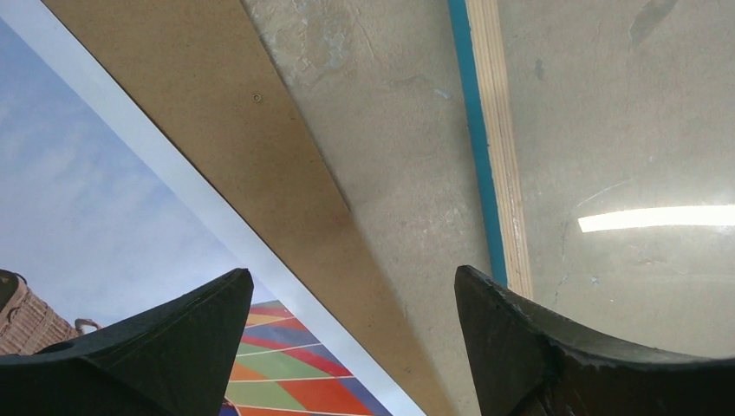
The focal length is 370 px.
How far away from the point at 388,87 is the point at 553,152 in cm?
10.0

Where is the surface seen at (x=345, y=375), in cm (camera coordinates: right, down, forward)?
(-1.7, 10.0, 22.6)

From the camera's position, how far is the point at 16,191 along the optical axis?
172mm

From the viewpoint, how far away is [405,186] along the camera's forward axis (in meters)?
0.200

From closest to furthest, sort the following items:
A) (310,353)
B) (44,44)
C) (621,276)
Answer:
(44,44) < (310,353) < (621,276)

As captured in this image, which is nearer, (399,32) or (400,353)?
(399,32)

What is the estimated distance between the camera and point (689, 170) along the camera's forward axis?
222 mm

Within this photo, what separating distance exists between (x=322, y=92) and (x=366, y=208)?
6.3 centimetres

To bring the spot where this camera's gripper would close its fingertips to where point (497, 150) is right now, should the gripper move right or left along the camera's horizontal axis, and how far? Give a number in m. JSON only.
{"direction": "right", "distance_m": 0.068}

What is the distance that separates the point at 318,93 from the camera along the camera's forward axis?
18.1cm

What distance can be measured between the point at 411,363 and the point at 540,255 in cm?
10.3

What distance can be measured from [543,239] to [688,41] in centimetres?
13.1

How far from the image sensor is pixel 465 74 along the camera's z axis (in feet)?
0.598

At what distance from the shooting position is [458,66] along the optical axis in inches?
7.30

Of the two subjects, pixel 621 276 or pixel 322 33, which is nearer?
pixel 322 33

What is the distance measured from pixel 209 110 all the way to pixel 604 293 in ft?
0.844

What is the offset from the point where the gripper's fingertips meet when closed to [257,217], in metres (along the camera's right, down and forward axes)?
(-0.051, -0.022, 0.042)

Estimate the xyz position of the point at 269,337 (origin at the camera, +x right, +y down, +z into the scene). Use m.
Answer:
(-0.059, 0.072, 0.211)

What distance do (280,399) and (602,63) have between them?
0.264 meters

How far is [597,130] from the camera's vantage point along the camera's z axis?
207mm

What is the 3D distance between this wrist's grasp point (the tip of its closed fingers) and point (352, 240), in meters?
0.054

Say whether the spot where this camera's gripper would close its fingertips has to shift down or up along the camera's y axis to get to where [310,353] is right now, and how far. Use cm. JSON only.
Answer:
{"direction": "down", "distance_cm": 5.8}

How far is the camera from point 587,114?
0.203m

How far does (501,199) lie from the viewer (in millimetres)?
189

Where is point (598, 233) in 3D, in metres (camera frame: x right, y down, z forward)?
(0.138, 0.013, 0.226)

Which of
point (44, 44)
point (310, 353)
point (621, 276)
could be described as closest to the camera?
point (44, 44)

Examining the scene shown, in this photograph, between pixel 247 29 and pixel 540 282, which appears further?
pixel 540 282
